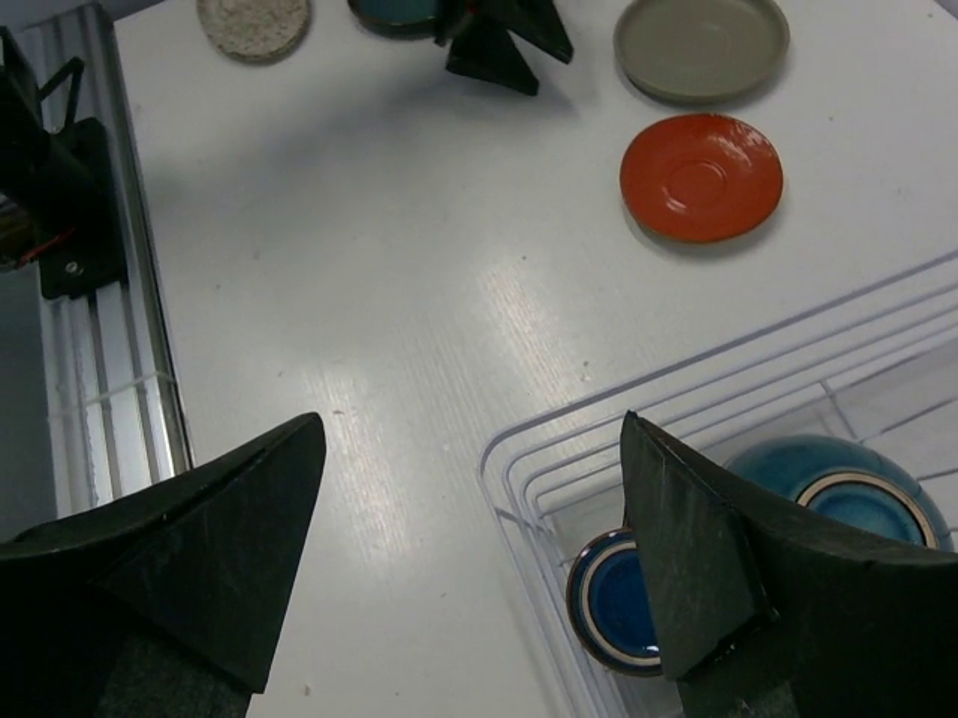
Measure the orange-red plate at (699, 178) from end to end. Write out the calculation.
True size ≈ 11.6 cm
Endpoints: (620, 178), (782, 178)
Size in pixels = 782 - 620 = 162 px
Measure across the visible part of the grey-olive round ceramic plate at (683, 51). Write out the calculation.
True size ≈ 13.9 cm
Endpoints: (615, 51), (786, 51)
Size in pixels = 786 - 615 = 171 px
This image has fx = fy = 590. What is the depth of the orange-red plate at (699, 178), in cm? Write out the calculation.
Depth = focal length · true size / size in pixels = 590 · 11.6 / 162 = 42.2 cm
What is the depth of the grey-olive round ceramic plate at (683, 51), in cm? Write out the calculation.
Depth = focal length · true size / size in pixels = 590 · 13.9 / 171 = 48.0 cm
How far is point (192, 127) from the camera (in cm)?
56.3
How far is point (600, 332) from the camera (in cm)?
41.8
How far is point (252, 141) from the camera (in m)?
0.543
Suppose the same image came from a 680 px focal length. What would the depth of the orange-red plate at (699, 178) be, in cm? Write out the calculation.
Depth = focal length · true size / size in pixels = 680 · 11.6 / 162 = 48.7 cm
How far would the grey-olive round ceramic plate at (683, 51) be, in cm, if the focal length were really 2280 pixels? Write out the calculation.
Depth = focal length · true size / size in pixels = 2280 · 13.9 / 171 = 185.3 cm
